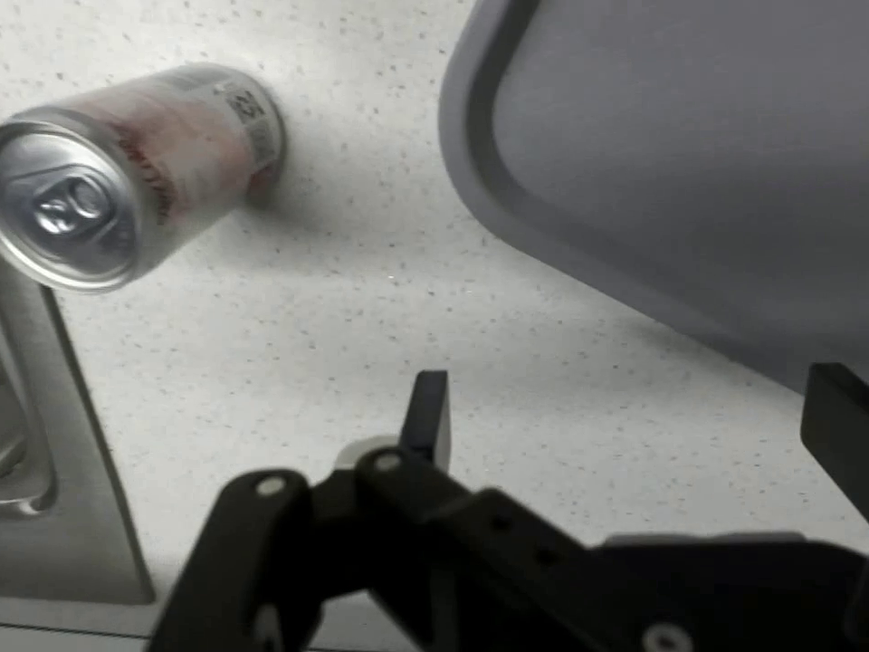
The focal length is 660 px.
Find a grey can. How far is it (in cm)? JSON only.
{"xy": [143, 171], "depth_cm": 19.3}
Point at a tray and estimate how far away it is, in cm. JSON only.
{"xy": [686, 135], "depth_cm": 26.9}
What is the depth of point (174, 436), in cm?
37.4
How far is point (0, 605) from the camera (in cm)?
46.5
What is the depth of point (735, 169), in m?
0.273
